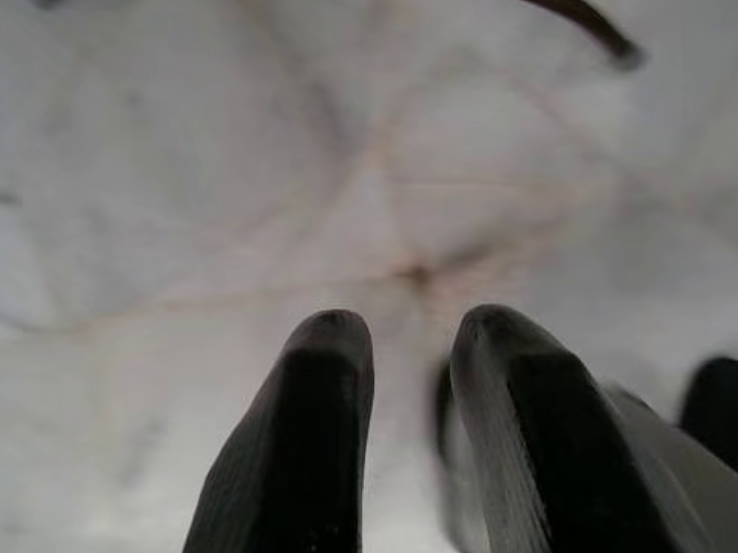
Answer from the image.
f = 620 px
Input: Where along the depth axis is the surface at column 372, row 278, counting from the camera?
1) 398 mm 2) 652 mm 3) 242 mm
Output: 2
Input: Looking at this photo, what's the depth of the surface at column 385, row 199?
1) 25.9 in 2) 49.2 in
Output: 1
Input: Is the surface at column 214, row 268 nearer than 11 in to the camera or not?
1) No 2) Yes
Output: 1
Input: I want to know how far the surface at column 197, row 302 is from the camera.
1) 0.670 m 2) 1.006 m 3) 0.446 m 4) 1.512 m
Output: 1
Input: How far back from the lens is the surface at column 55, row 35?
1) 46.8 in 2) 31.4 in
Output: 2
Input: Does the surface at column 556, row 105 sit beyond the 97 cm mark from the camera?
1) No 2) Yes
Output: 1
